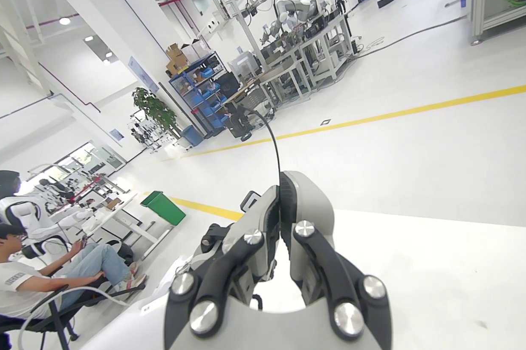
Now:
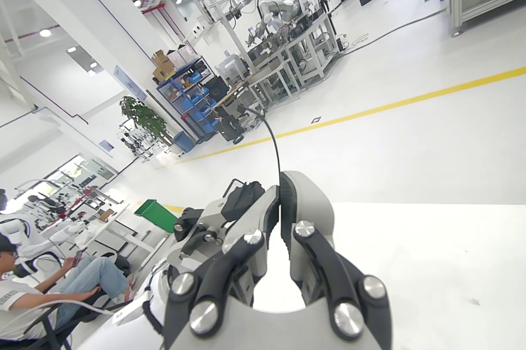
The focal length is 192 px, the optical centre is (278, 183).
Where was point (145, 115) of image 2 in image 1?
[157, 107]
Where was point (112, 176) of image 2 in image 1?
[121, 164]
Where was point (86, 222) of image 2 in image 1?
[94, 209]
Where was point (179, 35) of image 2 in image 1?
[194, 29]
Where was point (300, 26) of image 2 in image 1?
[315, 26]
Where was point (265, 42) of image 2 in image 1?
[279, 40]
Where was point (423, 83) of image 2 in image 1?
[439, 91]
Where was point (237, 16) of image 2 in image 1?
[252, 14]
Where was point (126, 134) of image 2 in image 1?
[136, 124]
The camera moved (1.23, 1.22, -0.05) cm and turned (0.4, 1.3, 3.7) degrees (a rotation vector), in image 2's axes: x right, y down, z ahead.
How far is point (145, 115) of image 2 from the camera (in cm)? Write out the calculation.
Same point in image 1: (157, 107)
Lens distortion: small
Corrected for the turn = (157, 107) rotated by (-0.4, -1.3, -3.7) degrees = (146, 116)
Disparity in x = 146 - 145 = 1 px, too small to triangulate
Depth ~ 523.5 cm
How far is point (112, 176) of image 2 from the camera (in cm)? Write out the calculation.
Same point in image 1: (121, 164)
Lens distortion: small
Corrected for the turn = (121, 164) rotated by (-0.4, -1.3, -3.7) degrees = (113, 176)
Disparity in x = 113 - 112 = 1 px, too small to triangulate
Depth ~ 623.4 cm
